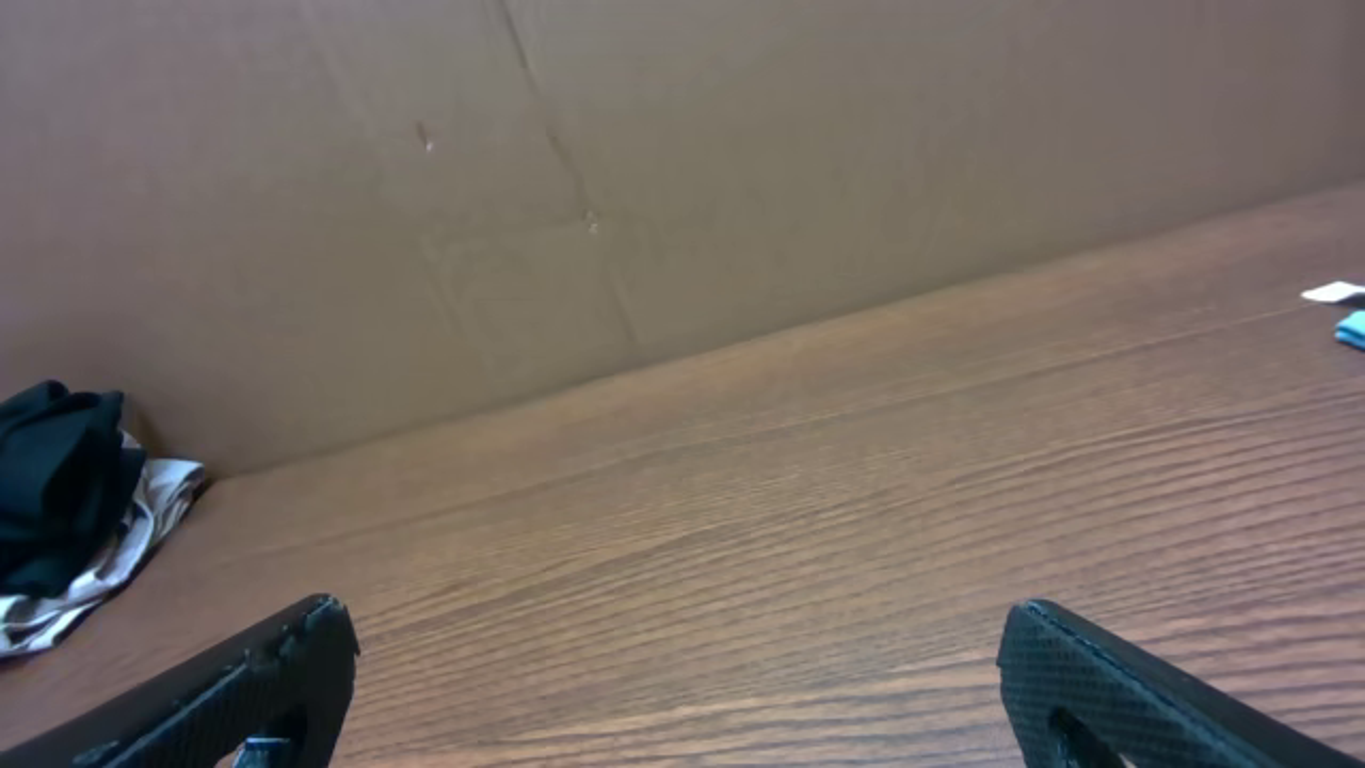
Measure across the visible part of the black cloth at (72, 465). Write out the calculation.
Actual size: about 15.5 cm
Edge pixels: (72, 393), (72, 579)
Apparent size = 579 - 393 = 186 px
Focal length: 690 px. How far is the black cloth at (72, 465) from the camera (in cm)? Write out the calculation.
Distance = focal length * actual size / apparent size = 690 * 15.5 / 186 = 57.5 cm
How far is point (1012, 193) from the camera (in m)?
0.58
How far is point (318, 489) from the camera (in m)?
0.64
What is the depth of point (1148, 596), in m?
0.28
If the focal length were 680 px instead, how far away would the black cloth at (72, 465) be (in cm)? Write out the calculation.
Distance = focal length * actual size / apparent size = 680 * 15.5 / 186 = 56.7 cm
